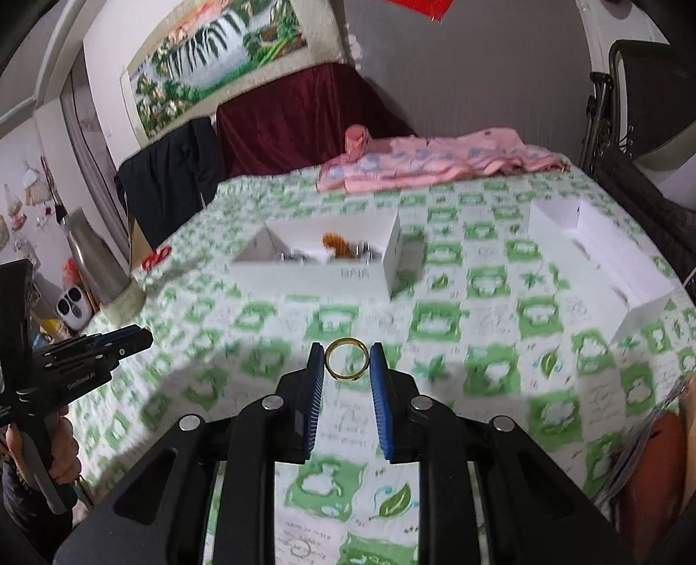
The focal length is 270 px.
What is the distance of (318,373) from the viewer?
0.322 feet

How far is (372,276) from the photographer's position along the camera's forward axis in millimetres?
240

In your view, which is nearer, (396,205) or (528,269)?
(528,269)

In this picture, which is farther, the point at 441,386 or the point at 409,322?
the point at 409,322

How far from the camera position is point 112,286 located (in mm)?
320

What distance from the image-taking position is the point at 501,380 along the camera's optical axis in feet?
0.53

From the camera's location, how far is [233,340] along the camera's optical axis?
25.8 centimetres

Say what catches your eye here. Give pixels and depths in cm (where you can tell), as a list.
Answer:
- pink garment (436,164): 45.8 cm
- darker gold ring (346,358)
- white jewelry box (321,265): 24.9 cm
- white box lid (602,257)

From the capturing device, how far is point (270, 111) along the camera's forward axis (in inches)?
24.23

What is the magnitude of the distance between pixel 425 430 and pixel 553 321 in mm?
192

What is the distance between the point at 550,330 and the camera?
0.577 ft

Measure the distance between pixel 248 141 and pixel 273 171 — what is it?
0.13 meters

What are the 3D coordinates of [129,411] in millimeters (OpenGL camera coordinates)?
(-242, -142, -199)

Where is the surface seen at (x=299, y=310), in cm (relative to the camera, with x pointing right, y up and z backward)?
(-4.9, -2.9, -27.2)

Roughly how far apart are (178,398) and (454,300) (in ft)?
0.91

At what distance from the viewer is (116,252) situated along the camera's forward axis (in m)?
1.97

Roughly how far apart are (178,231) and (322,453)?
67.2 cm
